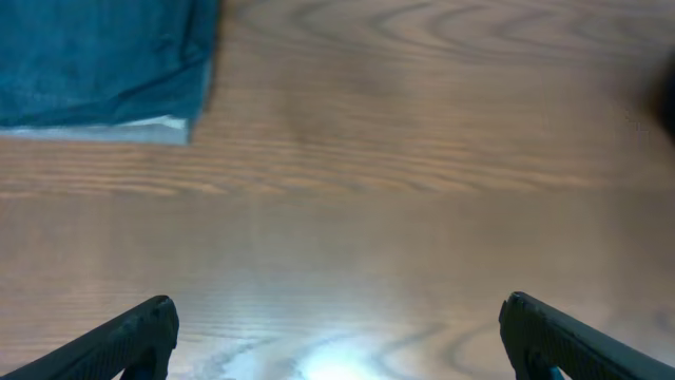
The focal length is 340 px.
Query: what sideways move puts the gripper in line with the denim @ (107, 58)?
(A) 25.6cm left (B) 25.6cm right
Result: (A) 25.6cm left
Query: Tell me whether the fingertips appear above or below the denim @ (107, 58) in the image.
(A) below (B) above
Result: (A) below
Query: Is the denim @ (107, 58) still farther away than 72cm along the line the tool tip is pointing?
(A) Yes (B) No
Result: (B) No
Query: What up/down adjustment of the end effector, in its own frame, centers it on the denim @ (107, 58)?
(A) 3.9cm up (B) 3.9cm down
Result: (A) 3.9cm up
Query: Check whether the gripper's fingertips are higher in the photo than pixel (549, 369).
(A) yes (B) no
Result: (A) yes
